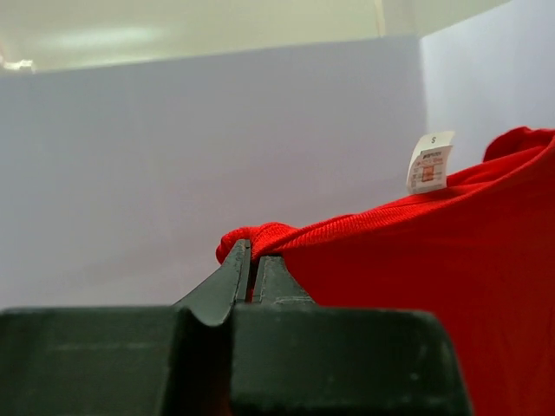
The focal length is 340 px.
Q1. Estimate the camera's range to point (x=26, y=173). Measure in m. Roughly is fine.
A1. 0.63 m

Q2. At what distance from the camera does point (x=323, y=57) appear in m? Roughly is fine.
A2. 0.82 m

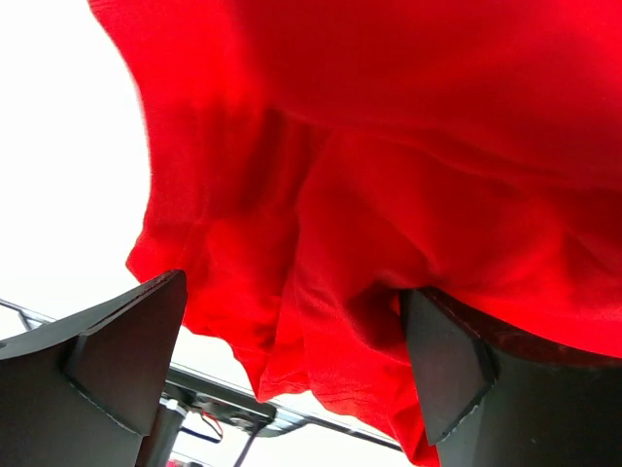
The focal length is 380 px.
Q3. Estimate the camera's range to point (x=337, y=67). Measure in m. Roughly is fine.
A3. 0.09 m

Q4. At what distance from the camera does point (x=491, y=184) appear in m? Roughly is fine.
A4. 0.10 m

